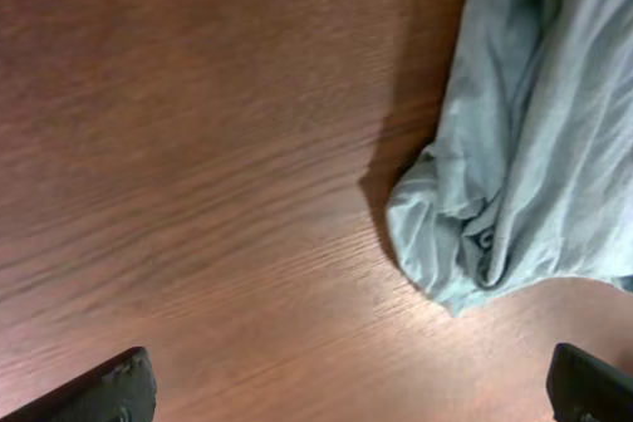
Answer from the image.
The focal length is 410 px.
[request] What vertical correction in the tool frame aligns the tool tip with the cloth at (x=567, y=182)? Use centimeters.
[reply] 0.8 up
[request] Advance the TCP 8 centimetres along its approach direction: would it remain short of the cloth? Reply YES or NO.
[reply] YES
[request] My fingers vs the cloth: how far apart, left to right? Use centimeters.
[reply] 9.7 to the right
